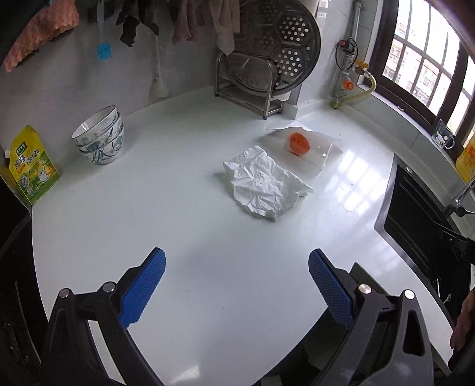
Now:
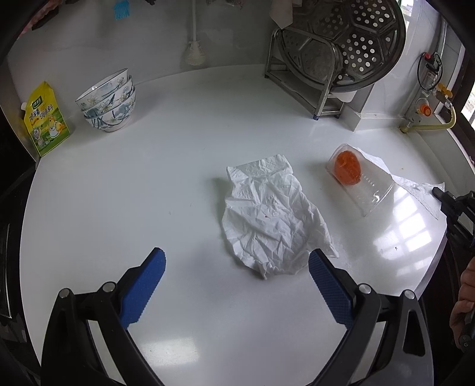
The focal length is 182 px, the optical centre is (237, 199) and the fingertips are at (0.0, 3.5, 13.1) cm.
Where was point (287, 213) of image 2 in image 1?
[272, 179]
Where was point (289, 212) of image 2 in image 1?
[272, 178]
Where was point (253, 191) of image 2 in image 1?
[247, 171]
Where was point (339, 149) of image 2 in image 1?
[289, 133]
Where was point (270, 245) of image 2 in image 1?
[270, 199]
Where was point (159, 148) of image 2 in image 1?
[161, 164]
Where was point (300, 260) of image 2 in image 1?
[292, 199]
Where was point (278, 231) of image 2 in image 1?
[271, 190]
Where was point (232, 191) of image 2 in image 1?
[233, 175]
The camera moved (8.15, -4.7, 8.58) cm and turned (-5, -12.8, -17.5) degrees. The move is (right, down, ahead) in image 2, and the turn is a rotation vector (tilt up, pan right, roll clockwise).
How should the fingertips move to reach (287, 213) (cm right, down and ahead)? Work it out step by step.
Same point in image 1: (272, 179)
Lens distortion: small
Corrected for the turn = (272, 179) rotated by (5, 12.8, 17.5) degrees = (324, 180)
Disparity in x = 324 − 287 = 37 px
Pixels from centre = 324 − 237 = 87 px
Depth = (focal length × move right − pixels from centre × move ahead) ÷ disparity = (182 × 8.15 − 87 × 8.58) ÷ 37 = (1483.3 − 746.46) ÷ 37 = 736.84 ÷ 37 = 19.9 cm
Right of the camera ≈ 5.6 cm
Down from the camera ≈ 1.6 cm
From the fingertips = (right, down, depth) − fingertips = (5.6, 1.6, 19.9) − (0.0, 3.5, 13.1) = (5.6, -1.9, 6.8) cm
Between the fingers? no
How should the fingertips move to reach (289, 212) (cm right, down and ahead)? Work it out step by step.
Same point in image 1: (272, 178)
Lens distortion: small
Corrected for the turn = (272, 178) rotated by (5, 12.8, 17.5) degrees = (325, 179)
Disparity in x = 325 − 289 = 36 px
Pixels from centre = 325 − 237 = 88 px
Depth = (focal length × move right − pixels from centre × move ahead) ÷ disparity = (182 × 8.15 − 88 × 8.58) ÷ 36 = (1483.3 − 755.04) ÷ 36 = 728.26 ÷ 36 = 20.2 cm
Right of the camera ≈ 5.9 cm
Down from the camera ≈ 1.5 cm
From the fingertips = (right, down, depth) − fingertips = (5.9, 1.5, 20.2) − (0.0, 3.5, 13.1) = (5.9, -2.0, 7.1) cm
Between the fingers? no
